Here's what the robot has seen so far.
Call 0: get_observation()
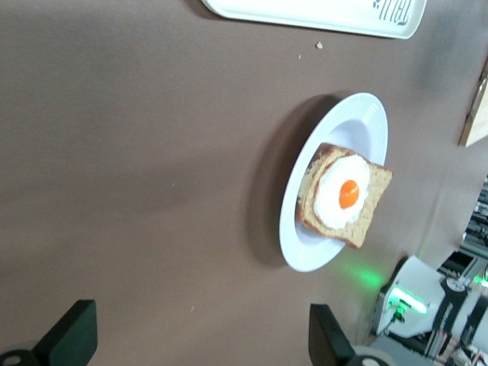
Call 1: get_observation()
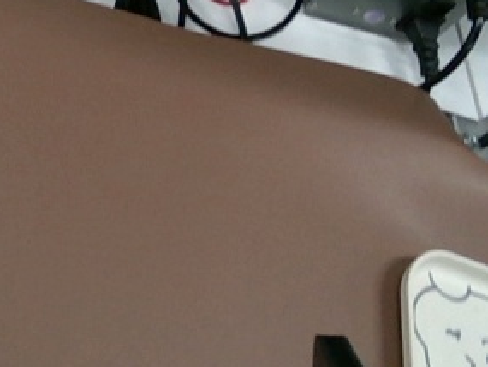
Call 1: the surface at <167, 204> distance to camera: 35.8 centimetres
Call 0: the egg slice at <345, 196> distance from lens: 42.7 centimetres
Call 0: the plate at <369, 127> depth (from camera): 44.3 centimetres
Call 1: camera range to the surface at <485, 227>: 45.7 centimetres
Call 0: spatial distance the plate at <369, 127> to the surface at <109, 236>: 32.7 centimetres
